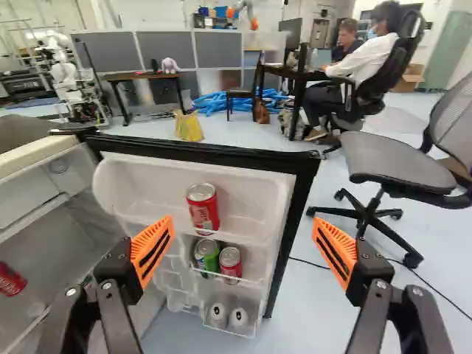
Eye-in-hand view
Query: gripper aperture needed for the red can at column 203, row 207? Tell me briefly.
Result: About 5.5 centimeters.
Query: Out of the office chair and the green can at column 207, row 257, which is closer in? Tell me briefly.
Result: That's the green can.
